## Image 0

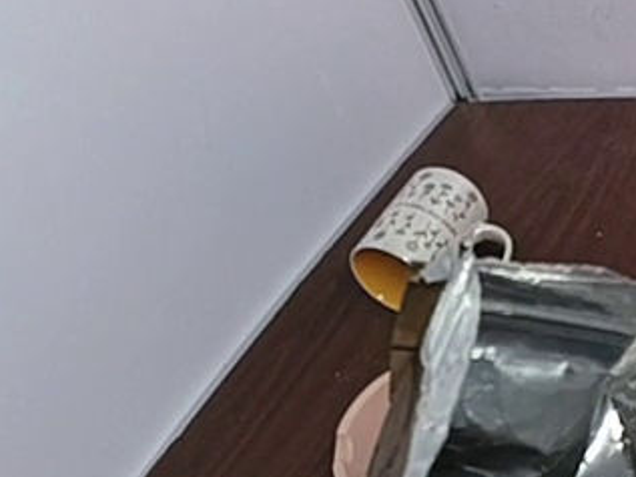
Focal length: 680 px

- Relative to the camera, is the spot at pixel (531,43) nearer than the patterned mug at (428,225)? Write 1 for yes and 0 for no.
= 0
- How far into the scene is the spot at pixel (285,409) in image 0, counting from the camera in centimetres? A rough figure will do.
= 61
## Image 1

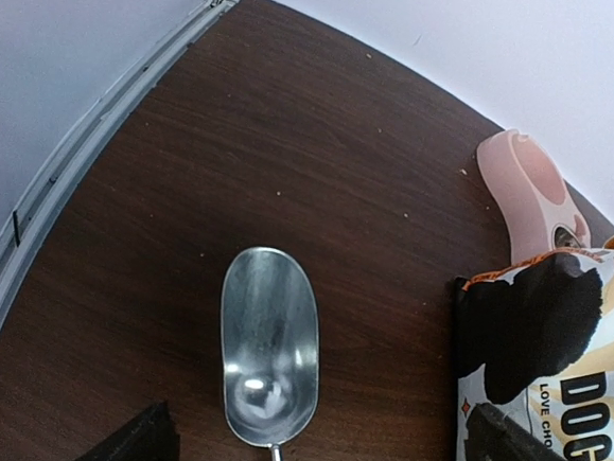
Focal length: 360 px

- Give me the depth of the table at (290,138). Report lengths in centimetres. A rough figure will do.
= 33
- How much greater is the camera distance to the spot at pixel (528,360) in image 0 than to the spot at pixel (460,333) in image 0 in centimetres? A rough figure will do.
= 3
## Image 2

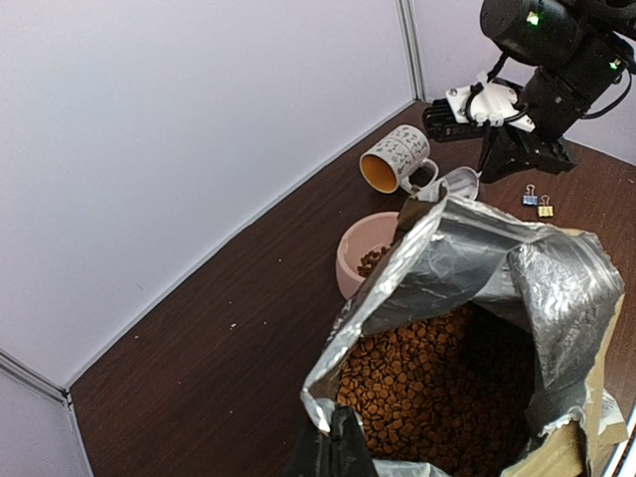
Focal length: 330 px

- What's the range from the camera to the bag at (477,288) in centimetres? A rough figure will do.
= 19
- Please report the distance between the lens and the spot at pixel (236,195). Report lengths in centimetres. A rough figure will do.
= 65
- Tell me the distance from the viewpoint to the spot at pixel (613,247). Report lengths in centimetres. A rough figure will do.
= 40
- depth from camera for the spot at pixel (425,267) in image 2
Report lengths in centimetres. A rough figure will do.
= 17
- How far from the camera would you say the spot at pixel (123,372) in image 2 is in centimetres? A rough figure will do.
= 49
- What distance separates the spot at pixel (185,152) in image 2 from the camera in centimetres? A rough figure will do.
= 54
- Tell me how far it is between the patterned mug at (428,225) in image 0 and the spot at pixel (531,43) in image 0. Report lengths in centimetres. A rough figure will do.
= 41
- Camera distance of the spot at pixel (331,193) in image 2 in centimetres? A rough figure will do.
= 66
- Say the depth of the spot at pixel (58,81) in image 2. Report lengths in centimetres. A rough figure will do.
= 35
